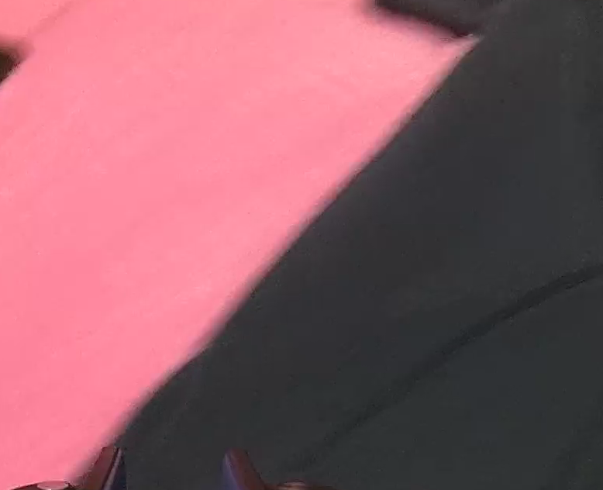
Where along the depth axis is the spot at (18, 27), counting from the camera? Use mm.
About 375 millimetres.

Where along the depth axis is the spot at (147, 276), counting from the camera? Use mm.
About 261 millimetres.

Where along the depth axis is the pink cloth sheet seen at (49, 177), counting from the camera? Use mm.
About 296 millimetres.

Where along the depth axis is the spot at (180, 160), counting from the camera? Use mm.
About 296 millimetres.

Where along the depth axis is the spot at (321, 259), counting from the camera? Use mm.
About 235 millimetres.

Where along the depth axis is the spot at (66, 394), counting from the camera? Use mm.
About 231 millimetres.

